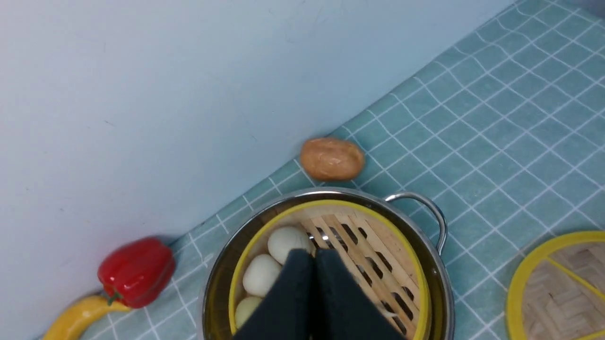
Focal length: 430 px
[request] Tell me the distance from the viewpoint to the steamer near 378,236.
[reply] 471 mm
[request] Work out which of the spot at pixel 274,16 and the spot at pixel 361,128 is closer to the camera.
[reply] the spot at pixel 274,16
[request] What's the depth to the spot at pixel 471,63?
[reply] 670 mm
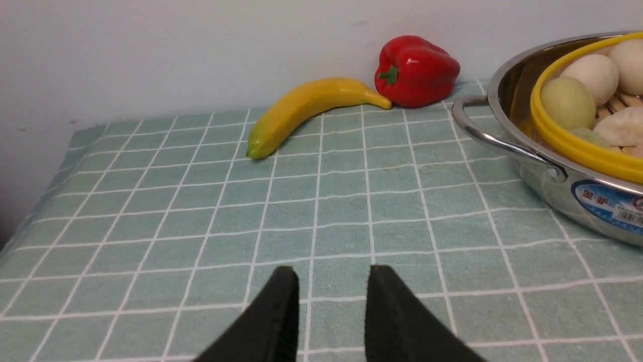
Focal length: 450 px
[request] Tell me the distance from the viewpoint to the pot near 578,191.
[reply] 280 mm
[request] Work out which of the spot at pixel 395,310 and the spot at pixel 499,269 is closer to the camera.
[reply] the spot at pixel 395,310
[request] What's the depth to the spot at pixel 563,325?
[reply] 255 mm
